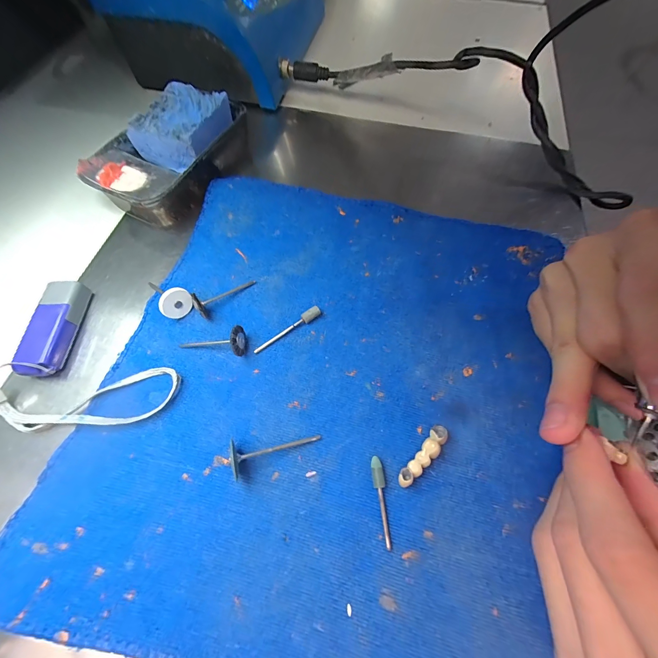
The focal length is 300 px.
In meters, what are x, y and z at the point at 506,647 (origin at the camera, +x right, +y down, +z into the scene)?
(0.078, 0.140, 0.130)

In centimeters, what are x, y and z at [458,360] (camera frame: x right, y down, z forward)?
(8.1, 2.0, 18.6)

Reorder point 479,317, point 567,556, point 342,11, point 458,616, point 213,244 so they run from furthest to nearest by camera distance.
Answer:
point 342,11 → point 213,244 → point 479,317 → point 458,616 → point 567,556

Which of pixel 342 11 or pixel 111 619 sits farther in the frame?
pixel 342 11

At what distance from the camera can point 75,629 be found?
0.13 meters

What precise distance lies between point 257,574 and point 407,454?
0.09m

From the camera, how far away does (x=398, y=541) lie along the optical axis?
0.477ft

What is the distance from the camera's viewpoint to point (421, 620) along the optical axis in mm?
134

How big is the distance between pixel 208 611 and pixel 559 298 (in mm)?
233

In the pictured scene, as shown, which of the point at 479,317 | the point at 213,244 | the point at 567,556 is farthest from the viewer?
the point at 213,244

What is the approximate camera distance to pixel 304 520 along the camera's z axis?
148 millimetres

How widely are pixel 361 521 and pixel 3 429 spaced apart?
0.669 feet

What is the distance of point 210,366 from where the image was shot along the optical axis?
0.18 m

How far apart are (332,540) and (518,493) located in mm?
100

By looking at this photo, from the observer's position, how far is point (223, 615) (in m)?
0.13

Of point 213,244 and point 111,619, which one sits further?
point 213,244

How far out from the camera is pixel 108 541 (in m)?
0.14

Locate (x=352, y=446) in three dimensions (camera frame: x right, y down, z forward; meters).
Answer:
(0.013, 0.065, 0.164)

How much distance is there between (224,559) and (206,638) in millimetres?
28

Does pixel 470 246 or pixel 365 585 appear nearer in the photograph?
pixel 365 585

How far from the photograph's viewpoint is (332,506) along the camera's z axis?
0.498 ft

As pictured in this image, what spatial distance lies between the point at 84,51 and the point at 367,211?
0.41m

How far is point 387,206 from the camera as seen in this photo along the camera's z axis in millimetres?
233
